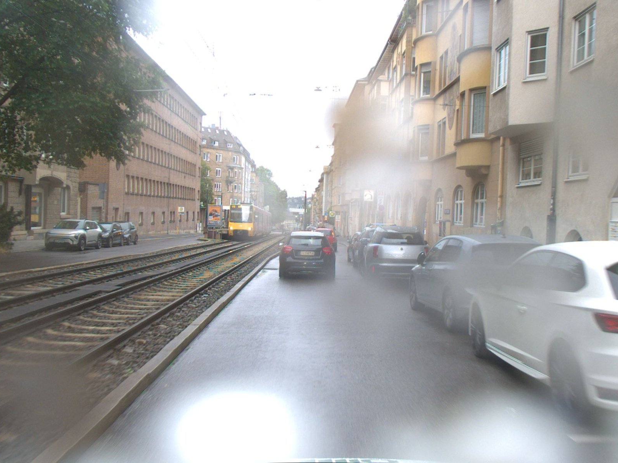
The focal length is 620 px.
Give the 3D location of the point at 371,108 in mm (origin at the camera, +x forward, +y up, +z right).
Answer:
(64917, 12255, 6556)

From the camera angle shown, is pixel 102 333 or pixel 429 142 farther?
pixel 429 142

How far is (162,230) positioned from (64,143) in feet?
161

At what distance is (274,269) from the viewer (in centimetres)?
2326

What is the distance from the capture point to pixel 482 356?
7630mm

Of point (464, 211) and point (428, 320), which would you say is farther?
point (464, 211)

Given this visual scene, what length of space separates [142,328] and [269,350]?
2398 mm

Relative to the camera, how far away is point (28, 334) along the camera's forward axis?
28.4 ft

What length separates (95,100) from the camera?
71.9 feet

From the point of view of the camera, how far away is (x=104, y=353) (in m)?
7.44

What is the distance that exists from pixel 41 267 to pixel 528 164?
1592cm

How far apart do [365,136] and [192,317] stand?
6398 centimetres

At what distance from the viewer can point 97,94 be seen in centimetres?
2376

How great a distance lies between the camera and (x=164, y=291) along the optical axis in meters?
15.3

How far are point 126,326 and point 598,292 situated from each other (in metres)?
7.24

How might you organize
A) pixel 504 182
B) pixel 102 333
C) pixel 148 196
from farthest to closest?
pixel 148 196, pixel 504 182, pixel 102 333

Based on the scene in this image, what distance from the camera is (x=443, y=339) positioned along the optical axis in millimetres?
8766

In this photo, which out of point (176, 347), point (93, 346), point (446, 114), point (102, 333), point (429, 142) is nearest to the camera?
point (176, 347)

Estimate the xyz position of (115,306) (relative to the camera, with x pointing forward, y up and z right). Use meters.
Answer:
(12.03, -1.37, -3.71)

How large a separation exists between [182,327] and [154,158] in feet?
202

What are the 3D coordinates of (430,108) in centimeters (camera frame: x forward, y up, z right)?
(3310, 623, 649)

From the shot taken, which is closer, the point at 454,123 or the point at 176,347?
the point at 176,347

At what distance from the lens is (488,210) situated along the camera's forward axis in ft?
75.9
